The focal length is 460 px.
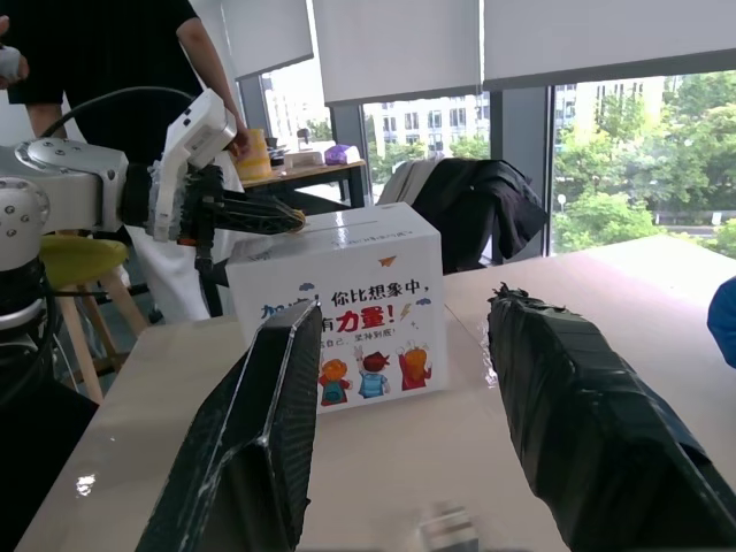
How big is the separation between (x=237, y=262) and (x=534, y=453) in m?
0.281

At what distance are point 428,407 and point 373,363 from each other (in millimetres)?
58

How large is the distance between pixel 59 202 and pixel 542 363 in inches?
13.36

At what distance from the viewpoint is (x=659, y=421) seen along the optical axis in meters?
0.061

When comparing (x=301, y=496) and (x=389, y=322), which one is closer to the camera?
(x=301, y=496)

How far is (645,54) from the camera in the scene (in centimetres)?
73.8

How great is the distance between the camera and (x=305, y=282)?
339mm

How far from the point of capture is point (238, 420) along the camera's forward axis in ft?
0.206

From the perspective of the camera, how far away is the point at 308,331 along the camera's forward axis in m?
0.087

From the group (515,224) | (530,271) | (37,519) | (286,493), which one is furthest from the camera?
(515,224)

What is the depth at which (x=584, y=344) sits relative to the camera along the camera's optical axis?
2.82 inches

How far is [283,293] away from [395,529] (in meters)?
0.173

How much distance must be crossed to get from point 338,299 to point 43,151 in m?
0.236

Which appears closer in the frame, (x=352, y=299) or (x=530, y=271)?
(x=352, y=299)

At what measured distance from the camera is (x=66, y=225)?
0.320 metres

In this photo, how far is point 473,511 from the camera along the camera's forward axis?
0.895 ft

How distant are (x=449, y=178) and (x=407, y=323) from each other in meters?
0.641

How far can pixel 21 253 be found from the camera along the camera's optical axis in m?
0.291

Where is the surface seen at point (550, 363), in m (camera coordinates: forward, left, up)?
(0.072, -0.030, -0.014)

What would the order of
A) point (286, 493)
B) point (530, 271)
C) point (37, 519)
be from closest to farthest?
point (286, 493)
point (37, 519)
point (530, 271)

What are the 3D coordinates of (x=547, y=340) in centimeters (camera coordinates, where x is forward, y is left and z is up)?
(7.4, -3.1, -1.1)

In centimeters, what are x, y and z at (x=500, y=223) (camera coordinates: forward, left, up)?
(94.5, -29.0, 11.0)

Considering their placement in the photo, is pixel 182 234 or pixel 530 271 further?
pixel 530 271
